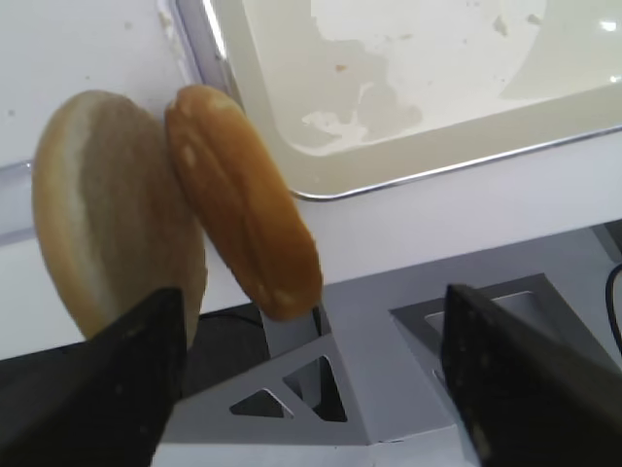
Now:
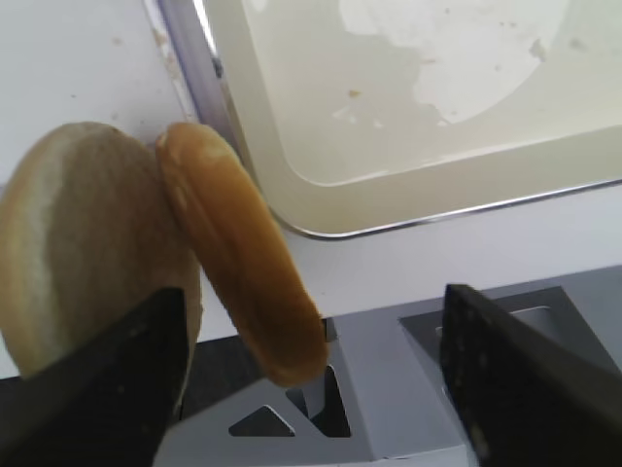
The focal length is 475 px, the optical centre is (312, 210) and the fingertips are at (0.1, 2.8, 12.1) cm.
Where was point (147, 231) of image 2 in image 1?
[158, 189]
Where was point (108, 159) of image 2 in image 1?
[124, 122]
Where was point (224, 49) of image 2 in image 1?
[223, 27]
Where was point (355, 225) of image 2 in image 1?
[344, 187]
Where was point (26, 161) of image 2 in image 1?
[59, 115]
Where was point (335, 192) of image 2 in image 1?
[325, 160]
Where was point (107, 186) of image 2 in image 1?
[125, 145]
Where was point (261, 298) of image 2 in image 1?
[266, 225]
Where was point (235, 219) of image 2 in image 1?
[242, 156]
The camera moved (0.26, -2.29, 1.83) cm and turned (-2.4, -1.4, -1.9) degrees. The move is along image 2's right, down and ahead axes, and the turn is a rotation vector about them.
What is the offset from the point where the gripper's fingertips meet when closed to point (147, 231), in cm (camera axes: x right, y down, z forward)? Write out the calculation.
Same point in image 1: (158, 189)
Lens distortion: small
Corrected for the turn = (158, 189) rotated by (2.4, 1.4, 1.9) degrees = (171, 164)
Parallax in y = 164 - 231 = -67 px
Pixels from centre = 164 - 210 = -46 px
Depth = (focal length * move down - pixels from centre * move ahead) / parallax = (475 * (-2.29) - (-46) * 1.83) / (-67) = (-1087.75 - (-84.18)) / (-67) = -1003.57 / (-67) = 15.0 cm
Right of the camera = (x - centre x) * depth / focal length = (147 - 312) * 15.0 / 475 = -5.2 cm
Down from the camera = (y - centre y) * depth / focal length = (231 - 210) * 15.0 / 475 = 0.7 cm
From the fingertips = (right, down, depth) - fingertips = (-5.2, 0.7, 15.0) - (0.1, 2.8, 12.1) = (-5.3, -2.1, 2.9) cm
Would the fingertips close on that exact spot? no
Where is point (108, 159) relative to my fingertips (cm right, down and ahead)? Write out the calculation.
Same point in image 1: (124, 122)
Lens distortion: small
Corrected for the turn = (124, 122) rotated by (2.4, 1.4, 1.9) degrees = (139, 96)
Parallax in y = 96 - 159 = -63 px
Pixels from centre = 96 - 210 = -114 px
Depth = (focal length * move down - pixels from centre * move ahead) / parallax = (475 * (-2.29) - (-114) * 1.83) / (-63) = (-1087.75 - (-208.62)) / (-63) = -879.13 / (-63) = 14.0 cm
Right of the camera = (x - centre x) * depth / focal length = (108 - 312) * 14.0 / 475 = -6.0 cm
Down from the camera = (y - centre y) * depth / focal length = (159 - 210) * 14.0 / 475 = -1.5 cm
From the fingertips = (right, down, depth) - fingertips = (-6.0, -1.5, 14.0) - (0.1, 2.8, 12.1) = (-6.1, -4.3, 1.9) cm
Would the fingertips close on that exact spot? no
